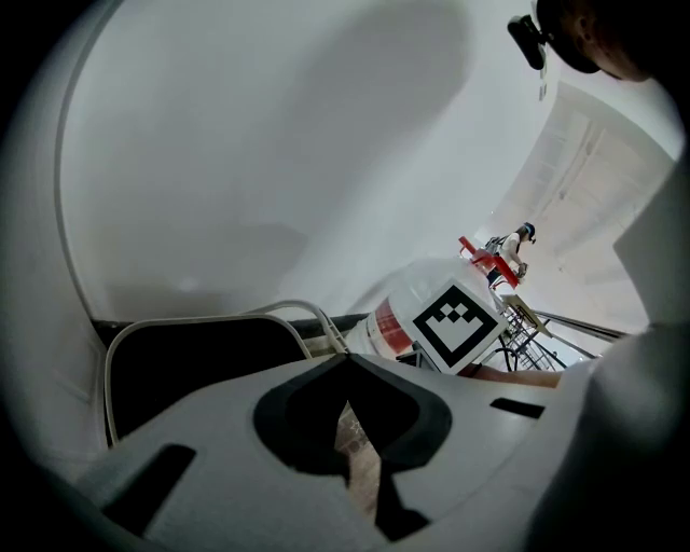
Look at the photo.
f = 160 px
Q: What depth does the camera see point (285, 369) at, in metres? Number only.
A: 0.077
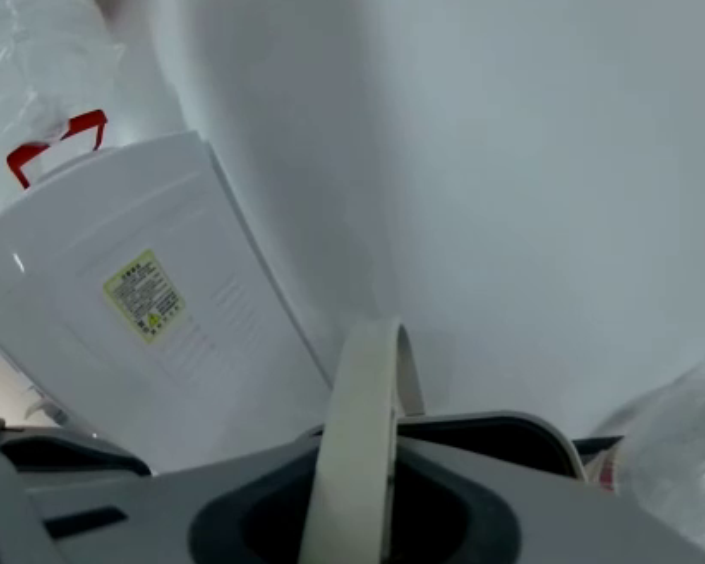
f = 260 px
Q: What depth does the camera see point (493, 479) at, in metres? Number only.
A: 0.056
